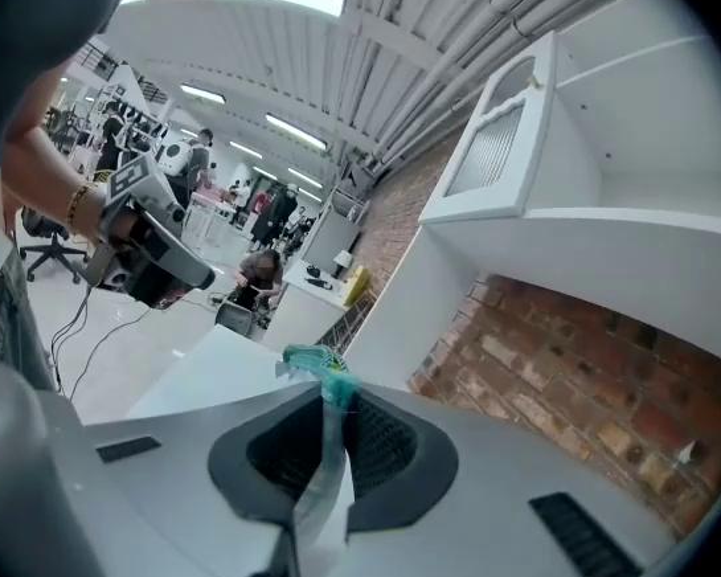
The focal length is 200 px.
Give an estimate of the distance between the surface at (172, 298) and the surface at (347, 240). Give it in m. It comes to 2.576m.
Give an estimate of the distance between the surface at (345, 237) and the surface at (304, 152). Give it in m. It comes to 2.813m.
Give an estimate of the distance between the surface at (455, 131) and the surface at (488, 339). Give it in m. It comes to 1.757m.
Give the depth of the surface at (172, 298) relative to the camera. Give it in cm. The surface at (172, 298) sits about 17.5cm away.
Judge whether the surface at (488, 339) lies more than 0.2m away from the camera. yes
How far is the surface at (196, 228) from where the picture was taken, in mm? About 2773mm.
